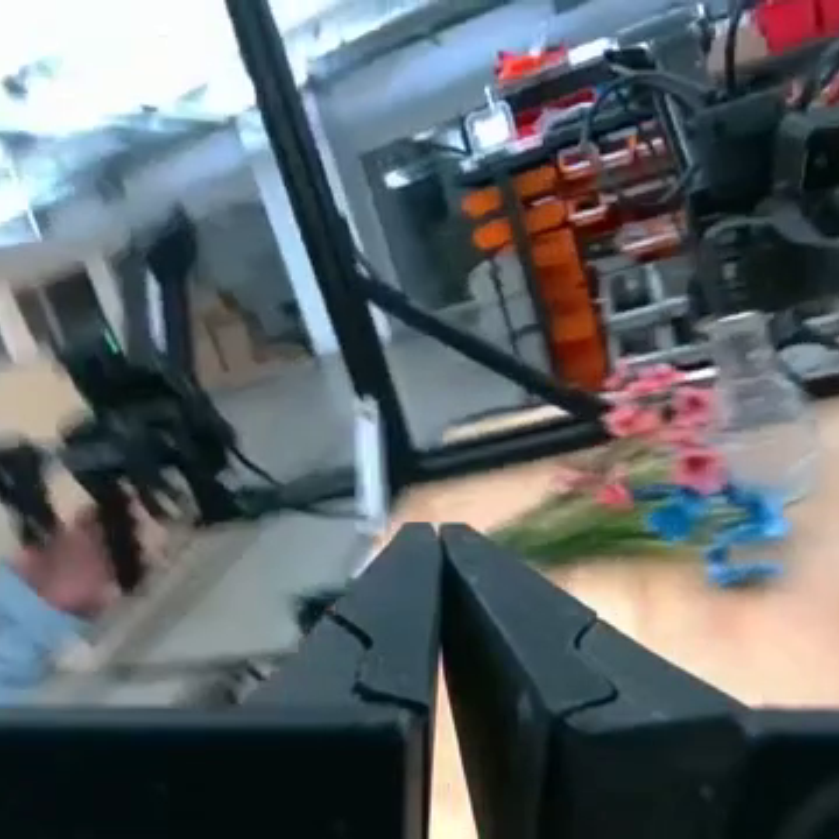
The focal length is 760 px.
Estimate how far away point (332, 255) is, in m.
0.77
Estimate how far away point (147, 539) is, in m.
0.78
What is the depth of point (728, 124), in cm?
52.8
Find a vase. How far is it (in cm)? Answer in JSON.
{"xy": [765, 439], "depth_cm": 51.1}
